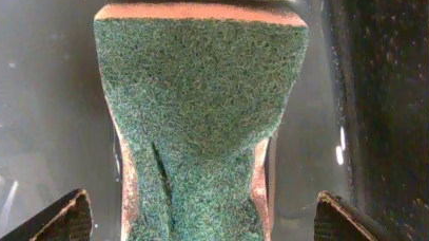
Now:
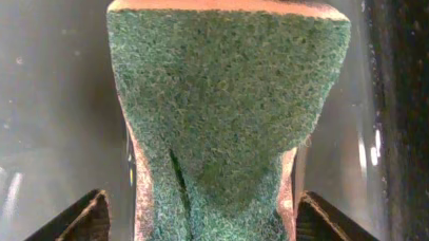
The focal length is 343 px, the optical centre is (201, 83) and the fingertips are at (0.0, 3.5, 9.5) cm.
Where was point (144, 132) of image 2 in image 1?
[129, 127]
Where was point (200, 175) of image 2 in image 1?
[179, 165]
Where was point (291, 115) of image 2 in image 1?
[258, 110]
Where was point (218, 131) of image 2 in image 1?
[194, 125]
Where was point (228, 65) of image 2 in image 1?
[201, 66]
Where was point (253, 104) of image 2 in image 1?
[224, 100]
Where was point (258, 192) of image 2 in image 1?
[232, 180]
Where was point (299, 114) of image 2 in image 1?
[266, 109]
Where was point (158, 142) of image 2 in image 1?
[141, 136]
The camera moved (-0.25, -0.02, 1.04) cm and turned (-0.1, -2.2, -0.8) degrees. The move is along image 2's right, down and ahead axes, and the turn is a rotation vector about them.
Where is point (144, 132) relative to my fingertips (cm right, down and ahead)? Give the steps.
In image 1: (129, 127)
Lens distortion: small
Corrected for the turn = (129, 127) rotated by (0.1, 2.2, 0.8) degrees = (142, 125)
Parallax in y = 125 - 132 = -7 px, too small to triangulate
Estimated depth ≈ 8.3 cm
Right of the camera = (x - centre x) · depth / focal length = (144 - 201) · 8.3 / 343 = -1.4 cm
Down from the camera = (y - centre y) · depth / focal length = (132 - 83) · 8.3 / 343 = 1.2 cm
Offset = (right, down, depth) - fingertips = (-1.4, 1.2, 8.3) - (0.0, 3.5, 9.5) = (-1.4, -2.3, -1.2) cm
Between the fingers? no
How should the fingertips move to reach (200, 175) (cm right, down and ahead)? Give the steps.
In image 1: (179, 165)
Lens distortion: small, but the shift is too small to rely on once the turn is undone
Estimated depth ≈ 8.5 cm
Right of the camera = (x - centre x) · depth / focal length = (200 - 201) · 8.5 / 343 = 0.0 cm
Down from the camera = (y - centre y) · depth / focal length = (175 - 83) · 8.5 / 343 = 2.3 cm
Offset = (right, down, depth) - fingertips = (0.0, 2.3, 8.5) - (0.0, 3.5, 9.5) = (0.0, -1.2, -1.0) cm
Between the fingers? maybe
